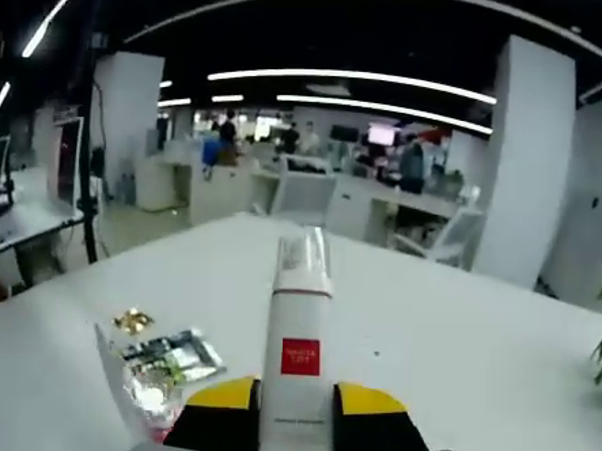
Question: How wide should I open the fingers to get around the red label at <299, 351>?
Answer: 14 millimeters

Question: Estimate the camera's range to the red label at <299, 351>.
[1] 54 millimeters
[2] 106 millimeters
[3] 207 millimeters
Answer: [2] 106 millimeters

